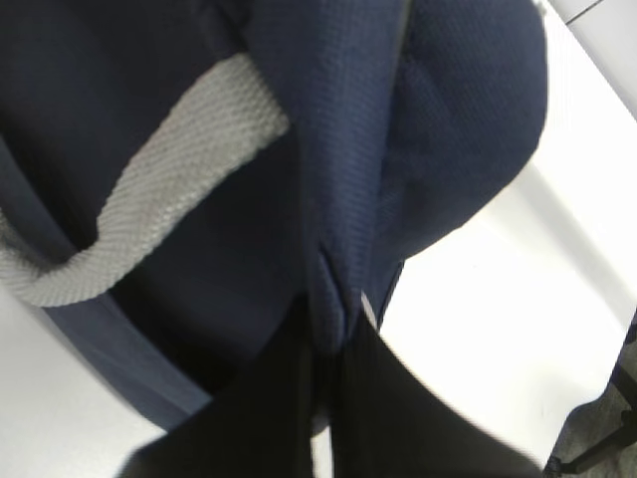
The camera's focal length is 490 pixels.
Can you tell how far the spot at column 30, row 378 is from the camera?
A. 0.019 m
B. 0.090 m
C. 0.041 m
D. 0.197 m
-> D. 0.197 m
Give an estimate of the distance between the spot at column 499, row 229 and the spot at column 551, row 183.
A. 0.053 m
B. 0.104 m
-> B. 0.104 m
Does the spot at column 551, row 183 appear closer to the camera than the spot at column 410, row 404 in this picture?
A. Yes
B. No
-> B. No
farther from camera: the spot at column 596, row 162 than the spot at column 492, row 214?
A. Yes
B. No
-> A. Yes
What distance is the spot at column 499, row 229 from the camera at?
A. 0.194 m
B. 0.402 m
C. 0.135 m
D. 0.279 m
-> B. 0.402 m
